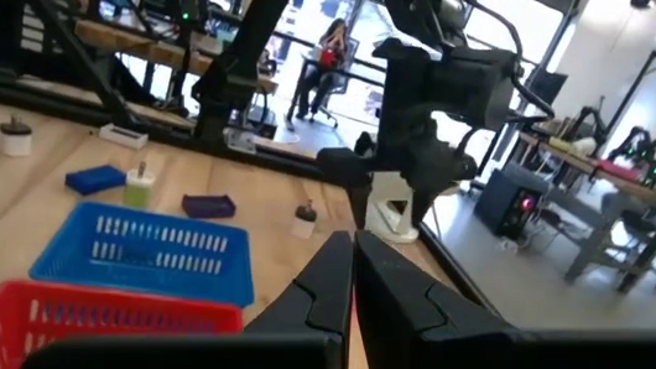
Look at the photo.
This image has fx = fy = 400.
The distance from the camera to point (344,31) is 392cm.
The distance from the camera to point (493,310) is 51cm.
The distance from the camera to point (447,89) is 39cm.
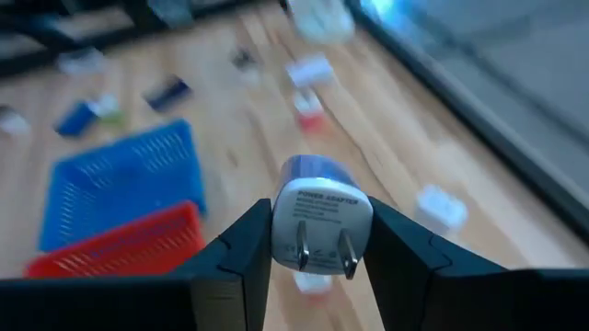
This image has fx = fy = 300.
The distance from the camera to point (100,147) is 33cm.
The distance from the camera to point (86,143) is 43cm.
The distance from the camera to point (124,144) is 34cm.
